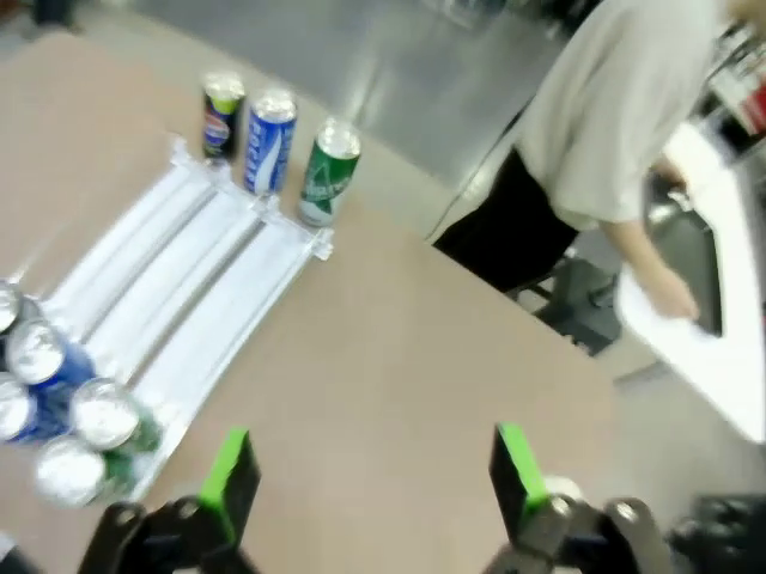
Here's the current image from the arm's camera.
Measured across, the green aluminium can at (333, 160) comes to 5 cm.
